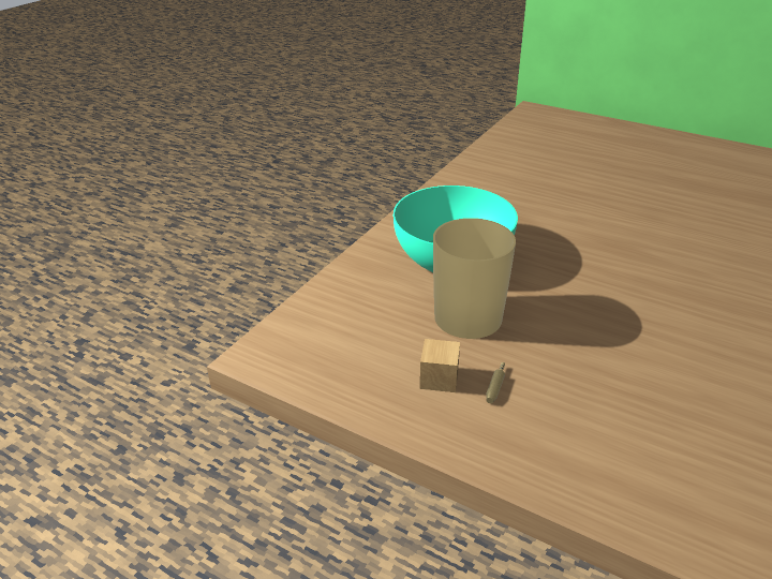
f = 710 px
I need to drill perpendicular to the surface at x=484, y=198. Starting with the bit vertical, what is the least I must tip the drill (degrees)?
84

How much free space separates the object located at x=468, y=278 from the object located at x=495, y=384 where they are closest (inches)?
1.7

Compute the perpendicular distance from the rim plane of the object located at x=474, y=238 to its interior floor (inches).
3.3

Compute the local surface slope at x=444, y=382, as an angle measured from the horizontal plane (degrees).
90

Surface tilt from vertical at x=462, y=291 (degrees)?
3

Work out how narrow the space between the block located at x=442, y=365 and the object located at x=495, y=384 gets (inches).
1.0

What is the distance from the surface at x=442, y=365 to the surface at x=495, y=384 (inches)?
1.9

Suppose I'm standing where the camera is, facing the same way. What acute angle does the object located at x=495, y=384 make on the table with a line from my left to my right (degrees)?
69

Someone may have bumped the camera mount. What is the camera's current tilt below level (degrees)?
35

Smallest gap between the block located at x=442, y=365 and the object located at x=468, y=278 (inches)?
1.6

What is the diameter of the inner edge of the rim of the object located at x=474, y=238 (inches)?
2.7

